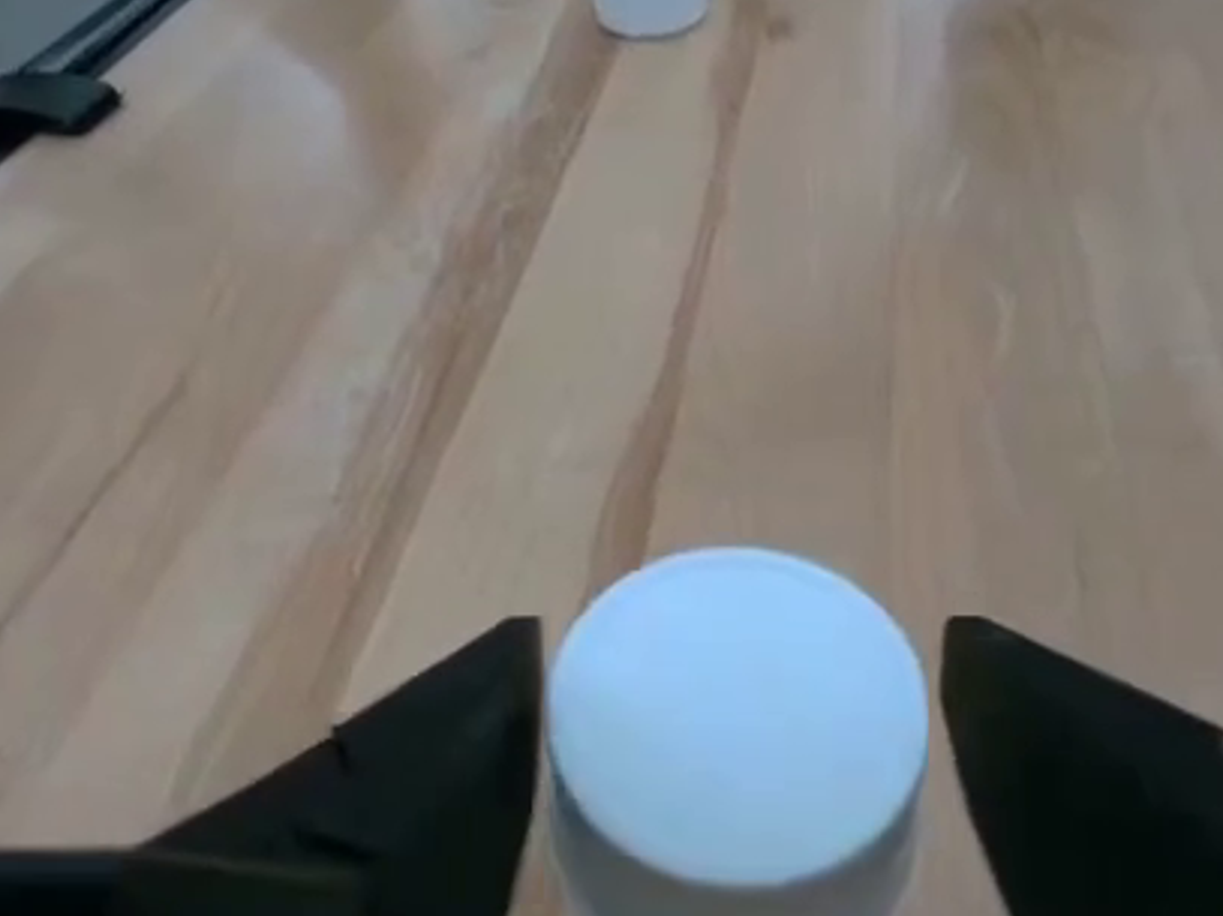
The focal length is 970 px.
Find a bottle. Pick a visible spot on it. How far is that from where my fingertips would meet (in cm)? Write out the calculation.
Where the fingertips would meet: pixel (738, 653), depth ≈ 10.9 cm
Bottle: pixel (737, 692), depth ≈ 8.8 cm
Ahead = object depth − fingertip depth = 8.8 − 10.9 = -2.1 cm
Right of the fingertips ≈ -0.2 cm
Down from the fingertips ≈ 0.0 cm
Distance = √(ahead² + right² + down²) = √((-2.1)² + (-0.2)² + 0.0²) = 2.1 cm
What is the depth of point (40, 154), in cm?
31.0
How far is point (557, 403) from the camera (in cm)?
21.9
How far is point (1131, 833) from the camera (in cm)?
7.1
